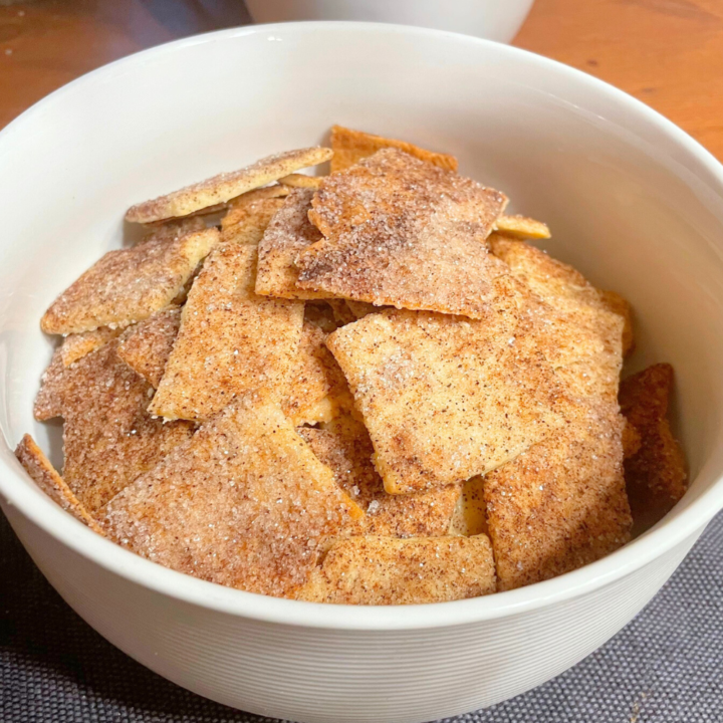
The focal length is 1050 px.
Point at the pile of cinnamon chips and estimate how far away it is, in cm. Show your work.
Location: (353, 388)
Opposite edges: (57, 352), (670, 433)
Span in the image = √((670 - 57)² + (433 - 352)²) = 618 px
Real span ≈ 13.7 cm
Depth = focal length × real span / span in the image = 1050 × 13.7 / 618 = 23.3 cm
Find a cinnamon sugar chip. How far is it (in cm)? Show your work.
Location: (235, 504)
Opposite edges: (100, 520), (341, 492)
Span in the image = √((341 - 100)² + (520 - 492)²) = 243 px
Real span ≈ 4.9 cm
Depth = focal length × real span / span in the image = 1050 × 4.9 / 243 = 21.2 cm
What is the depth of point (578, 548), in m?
0.222
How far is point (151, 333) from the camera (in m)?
0.241
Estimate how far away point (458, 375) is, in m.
0.232
